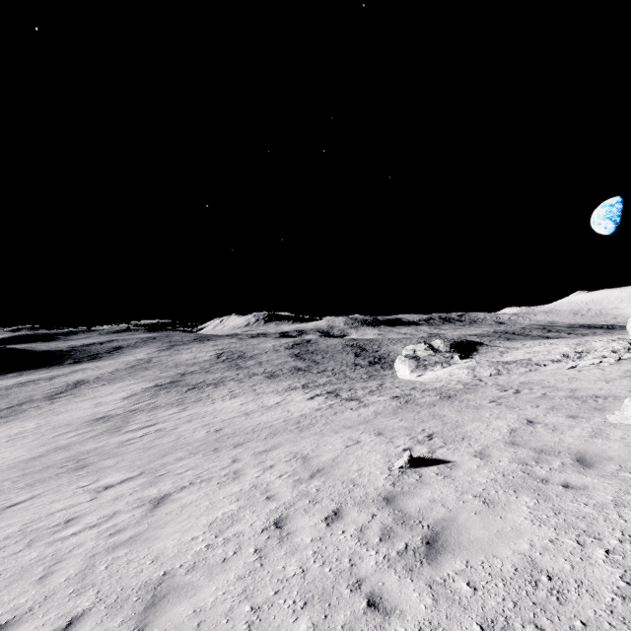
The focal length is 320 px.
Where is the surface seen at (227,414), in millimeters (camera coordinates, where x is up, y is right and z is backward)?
(-7449, -6634, -23719)

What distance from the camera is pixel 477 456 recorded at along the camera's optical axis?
7.63 m

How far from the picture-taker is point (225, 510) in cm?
706

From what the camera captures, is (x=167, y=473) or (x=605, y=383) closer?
(x=167, y=473)

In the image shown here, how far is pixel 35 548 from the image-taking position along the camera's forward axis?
6.71m

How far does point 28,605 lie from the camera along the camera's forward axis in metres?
4.80

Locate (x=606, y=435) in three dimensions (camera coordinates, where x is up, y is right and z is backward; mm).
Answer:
(-2858, 6951, -7527)

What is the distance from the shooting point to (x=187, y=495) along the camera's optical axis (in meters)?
8.38

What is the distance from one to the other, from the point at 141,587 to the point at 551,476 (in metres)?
7.27

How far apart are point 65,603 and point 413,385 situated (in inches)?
1099

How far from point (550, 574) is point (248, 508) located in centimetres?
549

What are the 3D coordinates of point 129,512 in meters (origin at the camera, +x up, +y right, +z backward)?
(-4.91, -4.64, -7.88)

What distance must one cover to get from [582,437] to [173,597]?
9.17 metres

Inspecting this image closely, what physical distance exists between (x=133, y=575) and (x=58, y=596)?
3.49ft

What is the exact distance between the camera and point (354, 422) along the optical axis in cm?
1437

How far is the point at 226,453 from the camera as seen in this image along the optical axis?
1230 centimetres

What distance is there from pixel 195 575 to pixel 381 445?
6528 mm

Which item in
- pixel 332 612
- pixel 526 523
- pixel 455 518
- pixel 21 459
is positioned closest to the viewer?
pixel 332 612

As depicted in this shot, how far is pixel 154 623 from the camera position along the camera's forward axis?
3.99m

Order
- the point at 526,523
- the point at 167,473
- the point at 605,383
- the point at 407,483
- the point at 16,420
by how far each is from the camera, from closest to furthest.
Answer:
the point at 526,523, the point at 407,483, the point at 167,473, the point at 605,383, the point at 16,420

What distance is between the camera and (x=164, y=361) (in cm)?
7894

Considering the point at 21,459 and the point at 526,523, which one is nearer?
the point at 526,523
